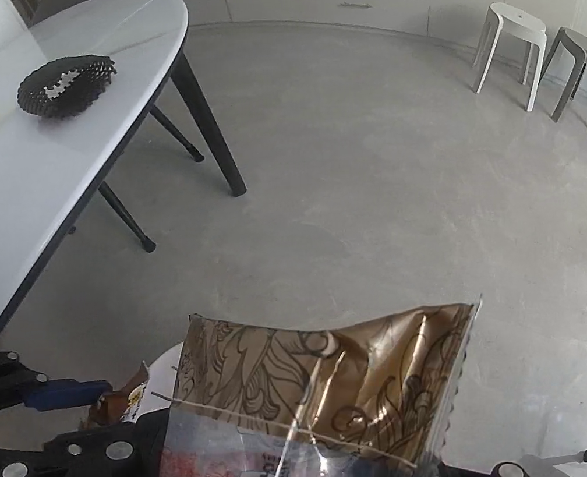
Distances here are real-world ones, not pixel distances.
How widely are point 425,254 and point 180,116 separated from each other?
1173mm

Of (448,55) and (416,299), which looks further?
(448,55)

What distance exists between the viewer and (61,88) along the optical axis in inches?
12.02

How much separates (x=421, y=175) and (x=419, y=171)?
0.069ft

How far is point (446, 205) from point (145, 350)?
3.451ft

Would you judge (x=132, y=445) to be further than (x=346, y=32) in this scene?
No

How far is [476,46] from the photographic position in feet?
5.288

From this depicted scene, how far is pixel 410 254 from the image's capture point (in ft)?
3.403

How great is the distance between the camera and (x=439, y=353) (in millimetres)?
72

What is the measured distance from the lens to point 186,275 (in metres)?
1.070

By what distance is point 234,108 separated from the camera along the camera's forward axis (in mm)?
1489

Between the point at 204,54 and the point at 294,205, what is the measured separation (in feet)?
4.172

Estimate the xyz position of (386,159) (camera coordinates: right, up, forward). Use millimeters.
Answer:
(335, 287, 1244)

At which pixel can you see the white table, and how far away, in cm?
(76, 144), 31.3 cm

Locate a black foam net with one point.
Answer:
(66, 84)

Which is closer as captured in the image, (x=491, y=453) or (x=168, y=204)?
(x=491, y=453)

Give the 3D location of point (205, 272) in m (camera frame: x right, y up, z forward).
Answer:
(-0.266, -0.100, 1.069)

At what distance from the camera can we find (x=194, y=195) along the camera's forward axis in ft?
4.074

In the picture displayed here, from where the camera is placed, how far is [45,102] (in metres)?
0.314
